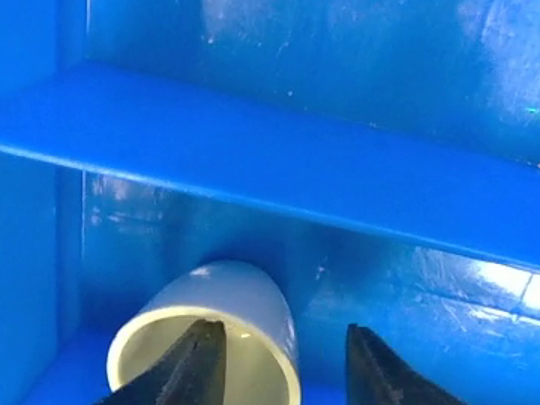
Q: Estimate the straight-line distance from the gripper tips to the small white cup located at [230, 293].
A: 0.8 inches
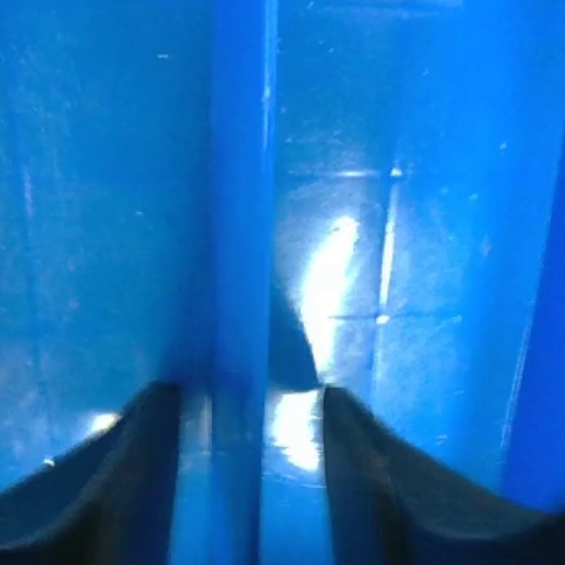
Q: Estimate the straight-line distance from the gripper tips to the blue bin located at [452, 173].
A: 2.8 inches
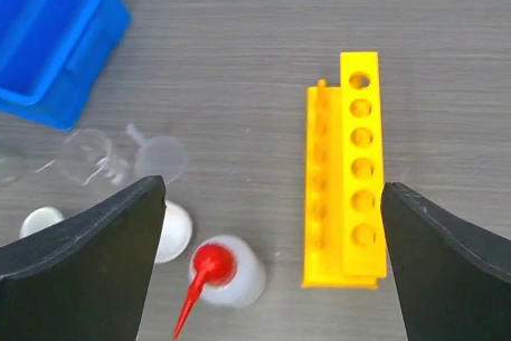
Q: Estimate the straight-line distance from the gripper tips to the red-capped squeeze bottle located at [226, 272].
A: 8.6 inches
